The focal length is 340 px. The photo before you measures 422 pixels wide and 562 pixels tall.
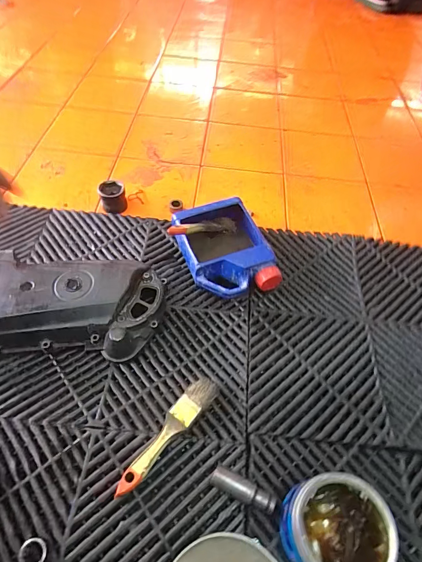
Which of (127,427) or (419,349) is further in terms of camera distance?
(419,349)

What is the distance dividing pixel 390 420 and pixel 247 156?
2.130 feet

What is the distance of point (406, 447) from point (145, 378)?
374mm

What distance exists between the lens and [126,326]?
508 mm

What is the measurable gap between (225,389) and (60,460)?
0.235 m

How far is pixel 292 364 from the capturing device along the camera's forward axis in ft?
1.739

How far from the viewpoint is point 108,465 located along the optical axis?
433mm

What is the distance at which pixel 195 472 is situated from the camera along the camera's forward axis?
0.435m

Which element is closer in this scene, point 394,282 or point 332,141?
point 394,282

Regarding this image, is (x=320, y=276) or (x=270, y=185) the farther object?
(x=270, y=185)

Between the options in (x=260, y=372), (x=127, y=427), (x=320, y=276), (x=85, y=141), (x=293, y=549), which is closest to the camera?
(x=293, y=549)

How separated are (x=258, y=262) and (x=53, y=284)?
321 mm

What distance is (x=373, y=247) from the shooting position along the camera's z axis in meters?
0.663

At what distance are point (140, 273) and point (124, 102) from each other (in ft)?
2.803

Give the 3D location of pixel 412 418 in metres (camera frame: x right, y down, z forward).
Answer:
(0.292, 0.199, 0.492)

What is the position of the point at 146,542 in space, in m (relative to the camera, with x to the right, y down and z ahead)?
(-0.075, 0.302, 0.392)

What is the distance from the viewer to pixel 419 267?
64.9 centimetres

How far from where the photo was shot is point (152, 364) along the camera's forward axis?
20.51 inches

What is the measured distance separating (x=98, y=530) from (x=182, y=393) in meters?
0.183

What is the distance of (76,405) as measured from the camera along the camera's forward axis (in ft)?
1.551

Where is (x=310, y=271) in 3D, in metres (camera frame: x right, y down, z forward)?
(0.187, -0.017, 0.637)

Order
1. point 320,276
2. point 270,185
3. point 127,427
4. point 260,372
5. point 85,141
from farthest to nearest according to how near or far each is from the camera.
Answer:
1. point 85,141
2. point 270,185
3. point 320,276
4. point 260,372
5. point 127,427

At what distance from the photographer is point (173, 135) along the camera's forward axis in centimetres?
86.0
